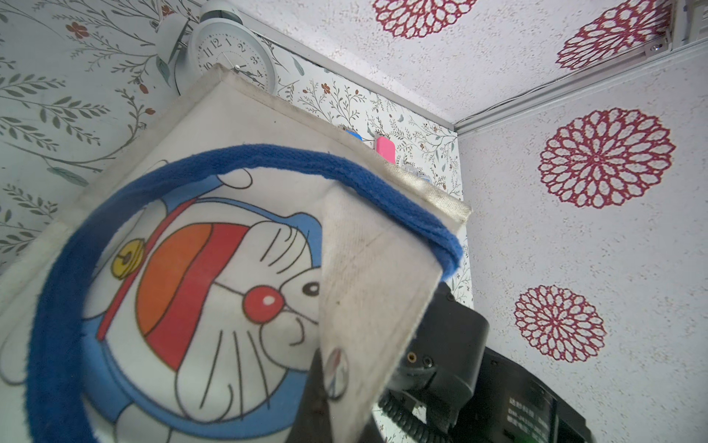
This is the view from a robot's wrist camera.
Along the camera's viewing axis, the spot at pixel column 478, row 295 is 76 centimetres out.
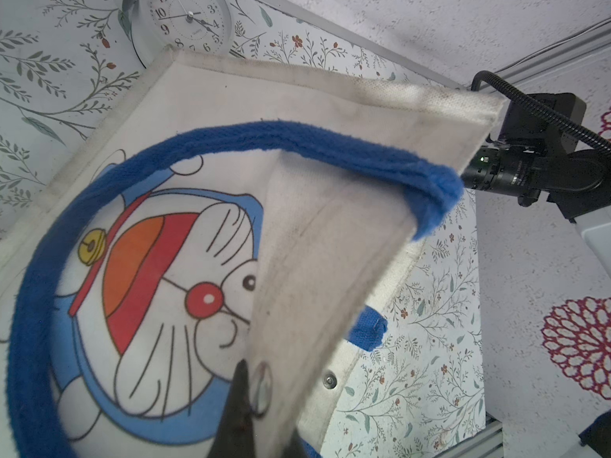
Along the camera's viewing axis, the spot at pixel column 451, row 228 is 61 centimetres out.
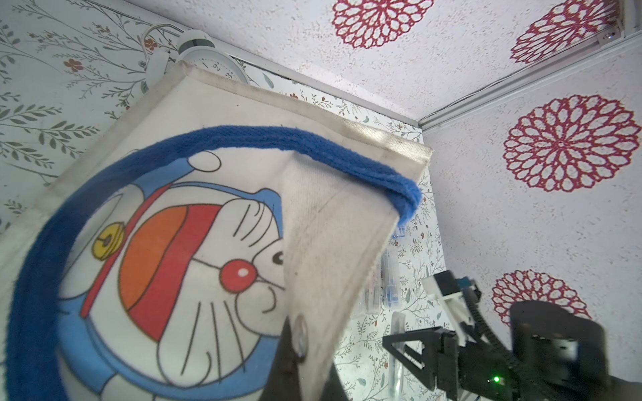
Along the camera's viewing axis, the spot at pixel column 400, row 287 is 50 centimetres out.
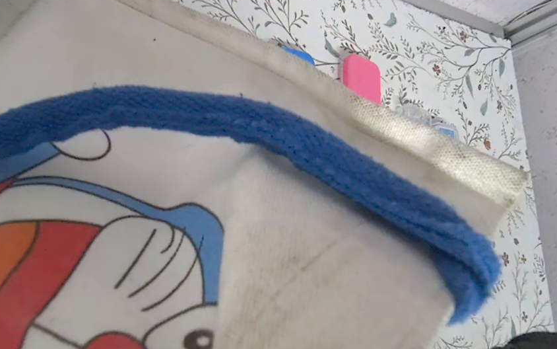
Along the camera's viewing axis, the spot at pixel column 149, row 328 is 12 centimetres out.
